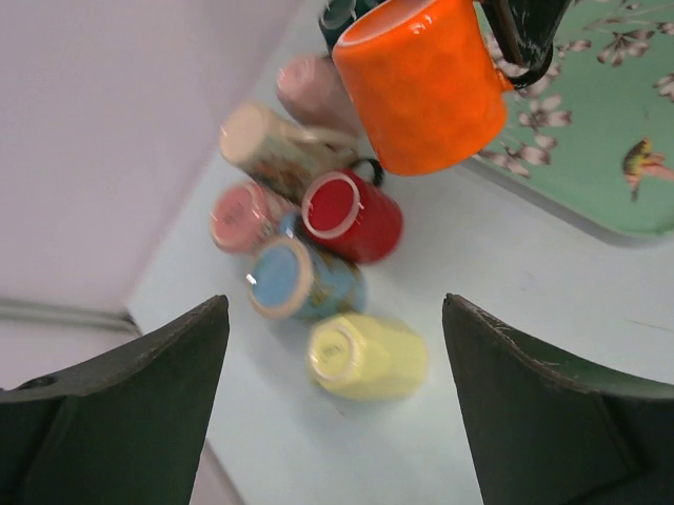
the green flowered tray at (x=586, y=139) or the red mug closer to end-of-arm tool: The red mug
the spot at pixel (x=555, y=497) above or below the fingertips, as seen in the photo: Below
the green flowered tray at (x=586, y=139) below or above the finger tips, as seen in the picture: Above
